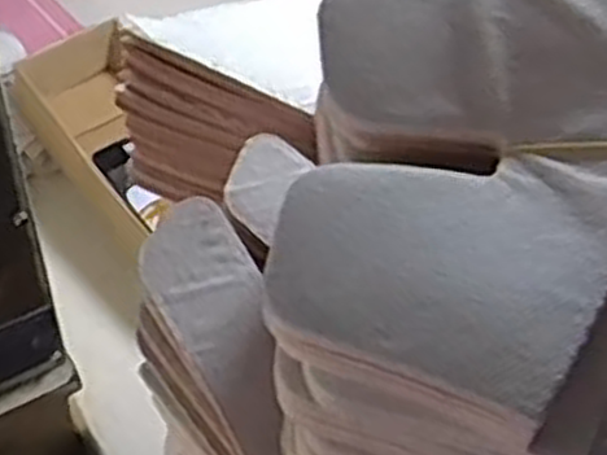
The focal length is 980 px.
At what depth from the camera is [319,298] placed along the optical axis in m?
0.223

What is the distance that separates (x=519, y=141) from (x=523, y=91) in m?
0.015

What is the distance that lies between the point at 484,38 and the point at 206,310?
120mm

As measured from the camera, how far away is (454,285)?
0.227 meters

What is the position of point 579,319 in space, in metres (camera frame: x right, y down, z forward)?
(0.059, 0.020, 0.225)

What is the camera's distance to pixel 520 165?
0.829 ft

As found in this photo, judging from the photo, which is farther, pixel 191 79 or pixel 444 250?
pixel 191 79

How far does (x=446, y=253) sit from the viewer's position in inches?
9.14

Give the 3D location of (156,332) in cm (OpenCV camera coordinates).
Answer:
(-4.9, 3.5, 32.6)

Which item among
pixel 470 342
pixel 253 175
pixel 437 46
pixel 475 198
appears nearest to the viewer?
pixel 470 342

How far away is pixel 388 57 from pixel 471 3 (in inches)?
1.10

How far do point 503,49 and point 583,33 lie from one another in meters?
0.021

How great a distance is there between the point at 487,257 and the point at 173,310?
4.73 inches

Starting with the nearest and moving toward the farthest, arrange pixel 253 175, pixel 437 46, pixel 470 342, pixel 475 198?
pixel 470 342, pixel 475 198, pixel 437 46, pixel 253 175

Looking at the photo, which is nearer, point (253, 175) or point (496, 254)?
point (496, 254)

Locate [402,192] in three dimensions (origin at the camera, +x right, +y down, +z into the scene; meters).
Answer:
(0.023, -0.008, 0.243)

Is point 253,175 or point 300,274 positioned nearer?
point 300,274

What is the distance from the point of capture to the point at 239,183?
1.153ft

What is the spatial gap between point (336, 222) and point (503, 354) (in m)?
0.048

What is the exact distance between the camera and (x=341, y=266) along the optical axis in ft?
0.746

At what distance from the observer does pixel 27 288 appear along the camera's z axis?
0.575 m

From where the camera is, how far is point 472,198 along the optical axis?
0.245 metres

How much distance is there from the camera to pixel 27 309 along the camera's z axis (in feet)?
1.926
